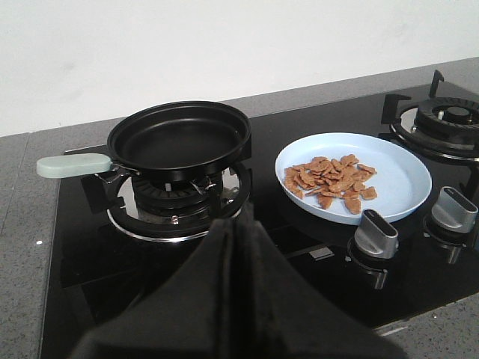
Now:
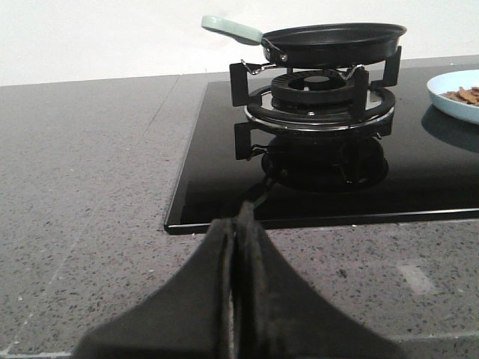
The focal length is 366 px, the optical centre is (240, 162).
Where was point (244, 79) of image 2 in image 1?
[100, 189]
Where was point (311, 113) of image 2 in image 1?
[174, 217]
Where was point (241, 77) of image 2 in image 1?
[96, 189]
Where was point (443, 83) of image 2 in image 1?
[288, 157]
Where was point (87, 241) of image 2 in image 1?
out of view
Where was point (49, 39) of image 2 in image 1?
out of view
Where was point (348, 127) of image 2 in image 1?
[209, 232]
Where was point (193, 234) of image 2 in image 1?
out of view
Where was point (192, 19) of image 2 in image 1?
[33, 74]
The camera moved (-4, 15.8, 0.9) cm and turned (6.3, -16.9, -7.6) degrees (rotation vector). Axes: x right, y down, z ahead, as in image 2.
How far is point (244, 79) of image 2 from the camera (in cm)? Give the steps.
Match in image 1: (100, 189)
Lens distortion: small
Corrected for the turn = (100, 189) rotated by (-6.3, 16.9, 7.6) degrees = (208, 216)
Shift in y = 216 - 79 = 137 px
Pixels from centre = 216 - 162 = 54 px
Depth = (focal length · move down - pixels from centre · move ahead) / shift = (366 · 15.8 - 54 · 0.9) / 137 = (5782.8 - 48.6) / 137 = 5734.2 / 137 = 41.9 cm
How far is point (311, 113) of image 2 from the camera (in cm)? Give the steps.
Match in image 1: (174, 217)
Lens distortion: small
Corrected for the turn = (174, 217) rotated by (-6.3, 16.9, 7.6) degrees = (273, 256)
Shift in y = 256 - 113 = 143 px
Pixels from centre = 256 - 162 = 94 px
Depth = (focal length · move down - pixels from centre · move ahead) / shift = (366 · 15.8 - 94 · 0.9) / 143 = (5782.8 - 84.6) / 143 = 5698.2 / 143 = 39.8 cm
